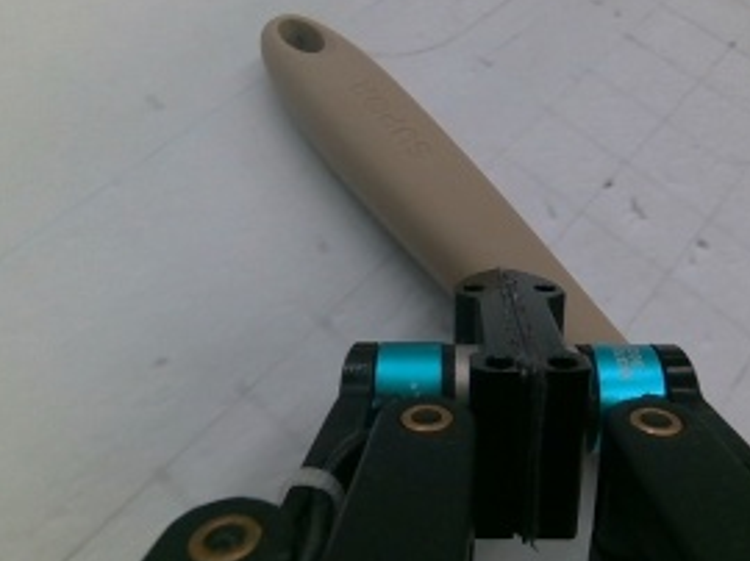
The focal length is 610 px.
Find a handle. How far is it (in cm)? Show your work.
Location: (409, 173)
Opposite edges: (391, 233), (469, 161)
Size in the image = sqrt((469 - 391)^2 + (233 - 161)^2) = 106 px
Actual size ≈ 1.9 cm
Distance = focal length * actual size / size in the image = 610 * 1.9 / 106 = 10.9 cm
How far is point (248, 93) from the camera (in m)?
0.15
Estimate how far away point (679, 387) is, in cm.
7.8
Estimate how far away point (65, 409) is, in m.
0.11
